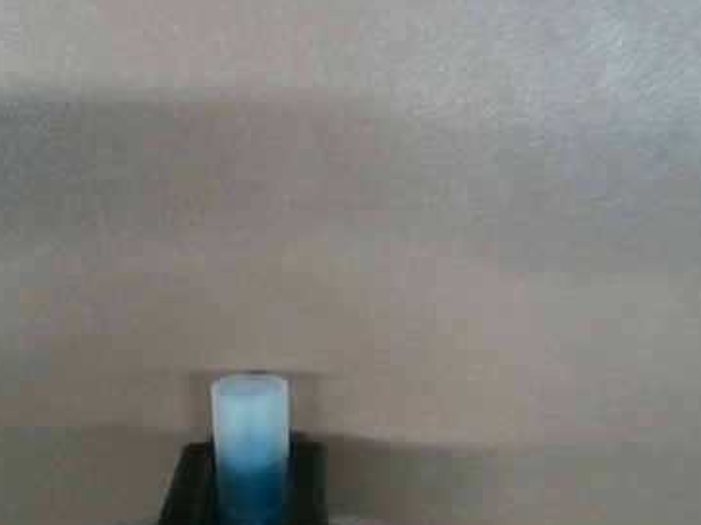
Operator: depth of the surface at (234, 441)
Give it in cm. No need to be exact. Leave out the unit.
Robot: 15
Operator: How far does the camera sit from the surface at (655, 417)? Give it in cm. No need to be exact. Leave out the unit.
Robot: 16
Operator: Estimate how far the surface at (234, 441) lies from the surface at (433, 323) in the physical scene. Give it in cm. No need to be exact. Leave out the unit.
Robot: 5
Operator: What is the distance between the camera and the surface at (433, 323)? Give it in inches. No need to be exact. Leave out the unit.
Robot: 6
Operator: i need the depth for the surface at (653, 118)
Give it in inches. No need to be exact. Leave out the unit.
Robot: 6
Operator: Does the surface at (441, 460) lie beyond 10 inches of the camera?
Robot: No.
